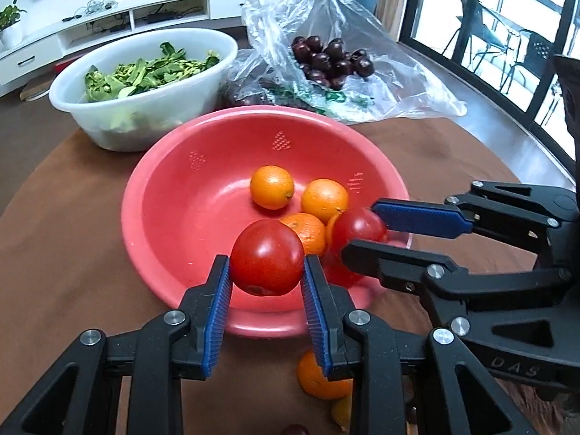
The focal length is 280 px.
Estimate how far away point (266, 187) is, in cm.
22.4
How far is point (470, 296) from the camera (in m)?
0.08
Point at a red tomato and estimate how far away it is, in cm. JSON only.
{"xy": [268, 254], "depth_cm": 10.8}
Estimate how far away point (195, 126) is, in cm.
23.1
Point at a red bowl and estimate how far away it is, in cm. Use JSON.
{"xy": [186, 205], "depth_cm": 22.6}
